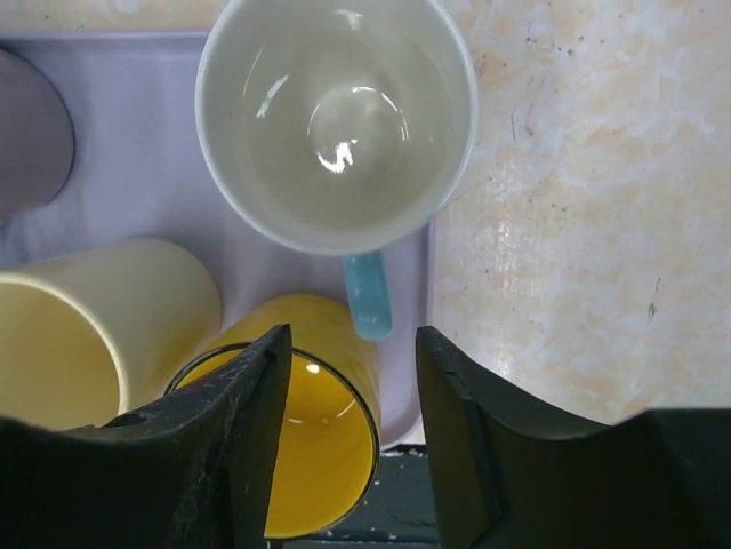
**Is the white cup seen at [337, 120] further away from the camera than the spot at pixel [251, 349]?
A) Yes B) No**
A

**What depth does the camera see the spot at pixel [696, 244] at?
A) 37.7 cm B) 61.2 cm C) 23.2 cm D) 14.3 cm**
C

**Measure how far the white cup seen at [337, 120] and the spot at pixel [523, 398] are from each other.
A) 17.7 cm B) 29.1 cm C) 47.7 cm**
A

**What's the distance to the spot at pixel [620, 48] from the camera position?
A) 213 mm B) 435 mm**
A

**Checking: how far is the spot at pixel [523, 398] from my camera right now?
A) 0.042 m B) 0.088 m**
B

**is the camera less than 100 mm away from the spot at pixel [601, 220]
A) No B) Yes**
A

